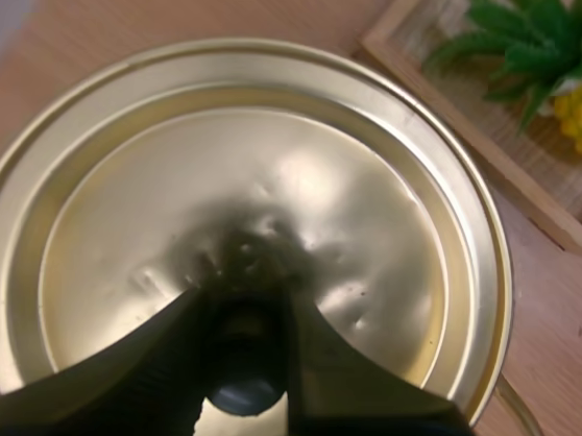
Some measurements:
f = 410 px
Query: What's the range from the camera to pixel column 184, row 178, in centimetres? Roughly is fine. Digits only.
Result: 14
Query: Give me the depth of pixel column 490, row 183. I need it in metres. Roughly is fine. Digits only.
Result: 0.21
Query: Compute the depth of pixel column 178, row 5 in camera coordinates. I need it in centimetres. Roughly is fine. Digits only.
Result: 21
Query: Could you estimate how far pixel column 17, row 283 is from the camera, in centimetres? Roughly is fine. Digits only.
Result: 14
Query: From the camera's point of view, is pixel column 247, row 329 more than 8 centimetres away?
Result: yes
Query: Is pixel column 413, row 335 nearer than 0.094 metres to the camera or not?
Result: no
